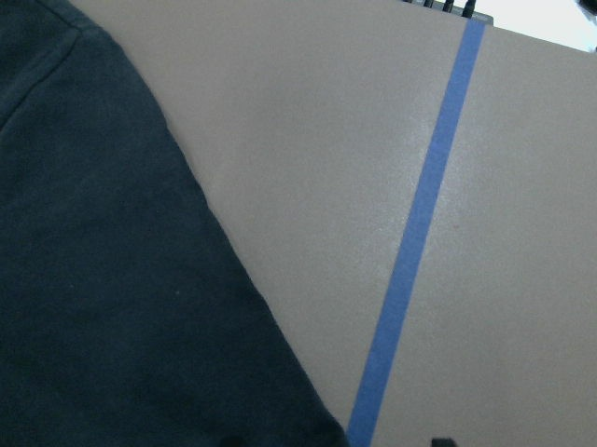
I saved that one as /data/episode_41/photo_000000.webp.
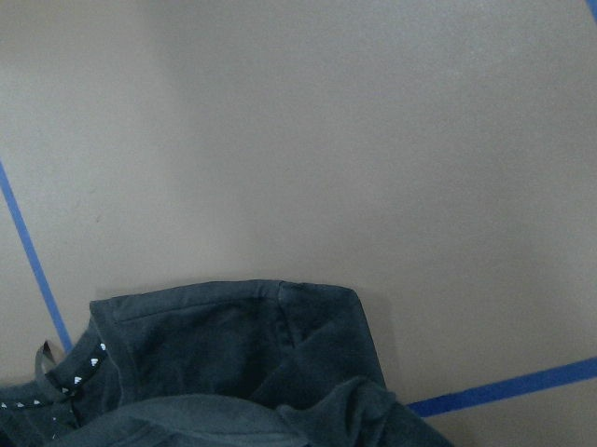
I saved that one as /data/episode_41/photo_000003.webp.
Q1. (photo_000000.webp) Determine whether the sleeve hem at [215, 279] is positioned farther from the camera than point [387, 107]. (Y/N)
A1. N

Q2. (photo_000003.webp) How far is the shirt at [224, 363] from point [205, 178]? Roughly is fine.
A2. About 5 inches

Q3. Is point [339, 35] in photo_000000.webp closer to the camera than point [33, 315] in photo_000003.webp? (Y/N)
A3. Y

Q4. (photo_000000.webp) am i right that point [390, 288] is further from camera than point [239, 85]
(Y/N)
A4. N

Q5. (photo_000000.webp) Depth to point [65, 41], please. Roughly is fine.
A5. About 9 inches

